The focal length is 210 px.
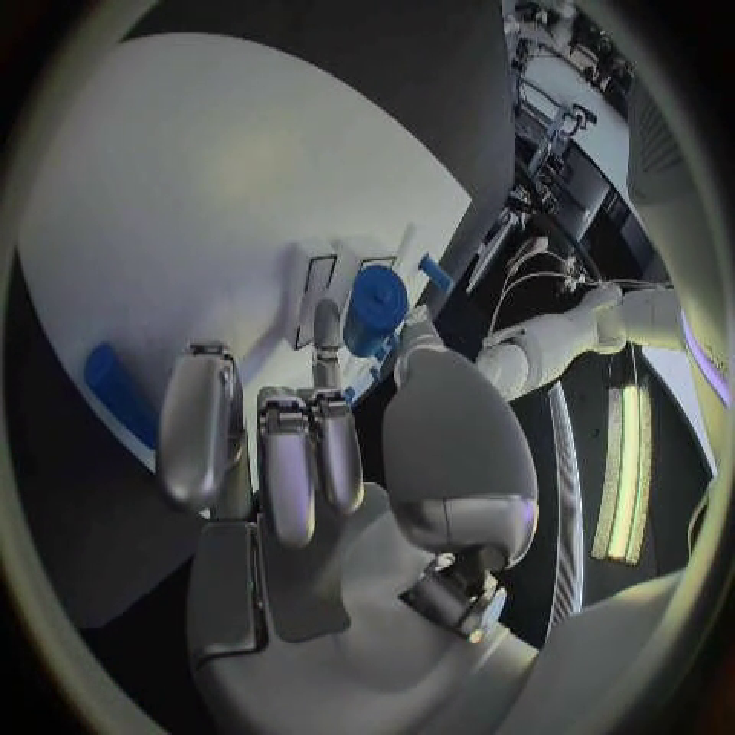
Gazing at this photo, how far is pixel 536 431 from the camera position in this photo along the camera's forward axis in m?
1.659

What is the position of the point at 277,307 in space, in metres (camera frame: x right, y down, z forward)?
(-0.049, -0.028, 0.111)

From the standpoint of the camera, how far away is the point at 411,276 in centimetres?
22.7

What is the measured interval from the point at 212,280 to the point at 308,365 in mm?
114

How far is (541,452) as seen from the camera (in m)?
1.525

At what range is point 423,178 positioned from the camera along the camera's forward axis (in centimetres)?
13.2

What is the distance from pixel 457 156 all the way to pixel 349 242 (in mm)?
142

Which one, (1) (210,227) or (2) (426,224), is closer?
(1) (210,227)

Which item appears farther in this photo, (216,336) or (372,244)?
(372,244)

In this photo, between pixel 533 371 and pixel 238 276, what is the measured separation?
44.2cm

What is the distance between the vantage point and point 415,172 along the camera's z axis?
0.399 feet

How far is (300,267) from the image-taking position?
0.096 meters

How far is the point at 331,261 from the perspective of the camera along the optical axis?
0.102m

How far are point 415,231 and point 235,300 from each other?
16.0 cm

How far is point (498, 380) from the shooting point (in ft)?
0.989

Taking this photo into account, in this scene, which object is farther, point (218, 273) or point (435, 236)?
point (435, 236)

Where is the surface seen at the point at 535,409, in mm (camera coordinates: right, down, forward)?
(1966, 389, 1850)
